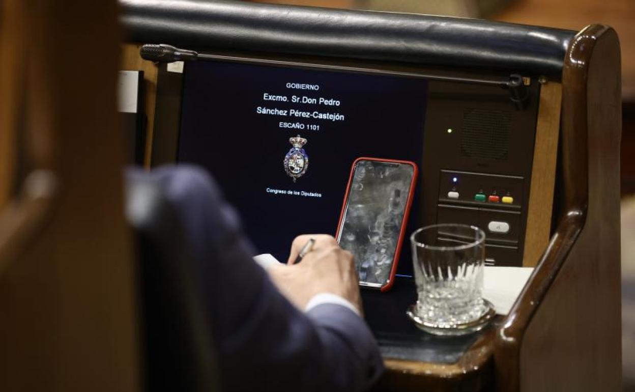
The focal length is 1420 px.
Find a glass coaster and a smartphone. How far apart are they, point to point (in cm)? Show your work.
Glass coaster: at (455, 327), depth: about 144.5 cm
Smartphone: at (376, 217), depth: about 163.2 cm
Difference across the image: about 13.1 cm
Depth difference = 163.2 - 144.5 = 18.7 cm
Straight-line distance = sqrt(difference across the image^2 + depth difference^2) = sqrt(13.1^2 + 18.7^2) = 22.8 cm
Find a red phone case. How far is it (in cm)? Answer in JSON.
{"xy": [405, 210], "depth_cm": 163.1}
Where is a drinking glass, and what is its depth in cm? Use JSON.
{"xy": [450, 279], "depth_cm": 146.0}
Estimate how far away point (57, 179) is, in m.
0.999
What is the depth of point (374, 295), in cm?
157.5
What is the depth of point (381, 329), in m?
1.466
